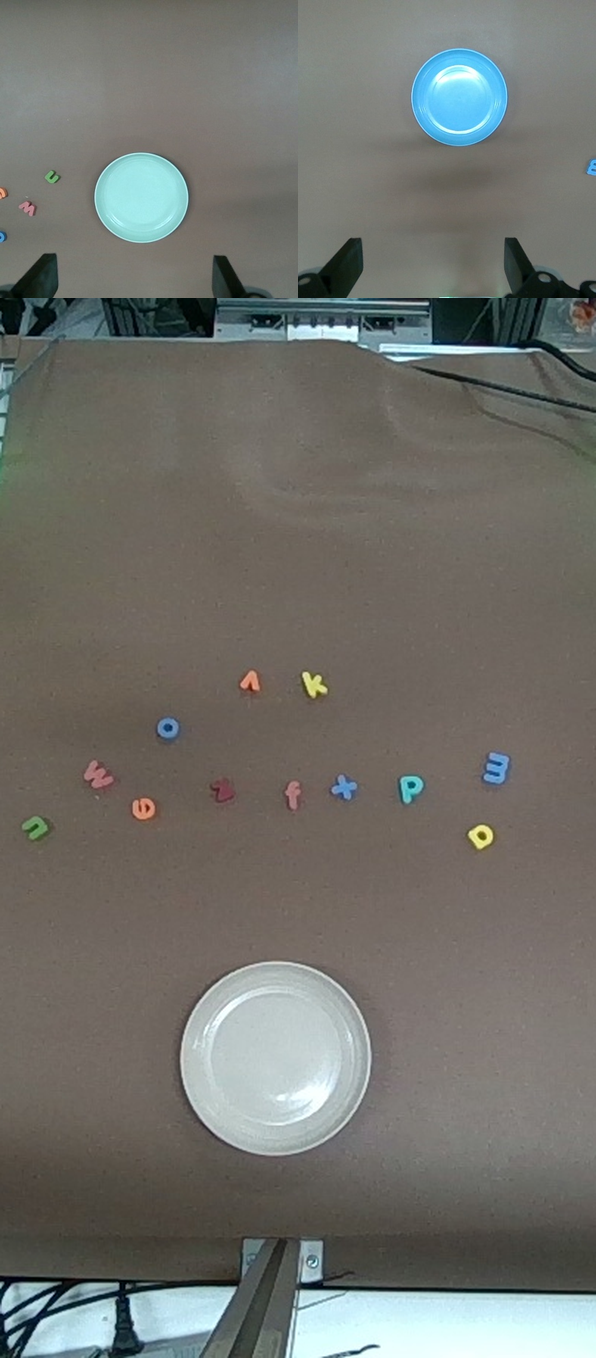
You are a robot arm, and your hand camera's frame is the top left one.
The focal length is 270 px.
[request] Ignoring left-right and up-down, how far ahead of the fingers along the gripper's axis is the pale green plate near (140,198) in inches?
[reply] Approx. 16.2 inches
